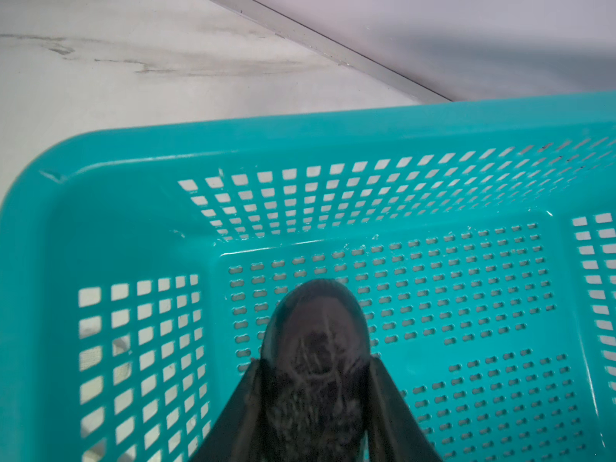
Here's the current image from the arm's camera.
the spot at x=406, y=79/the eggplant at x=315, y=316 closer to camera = the eggplant at x=315, y=316
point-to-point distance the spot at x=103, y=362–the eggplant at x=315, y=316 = 9.1 cm
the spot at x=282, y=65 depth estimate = 21.1 cm
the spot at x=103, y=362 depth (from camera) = 10.6 cm
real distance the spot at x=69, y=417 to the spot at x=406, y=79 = 28.5 cm
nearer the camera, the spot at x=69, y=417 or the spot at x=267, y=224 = the spot at x=69, y=417
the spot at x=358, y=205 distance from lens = 15.7 cm
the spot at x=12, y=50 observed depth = 19.8 cm
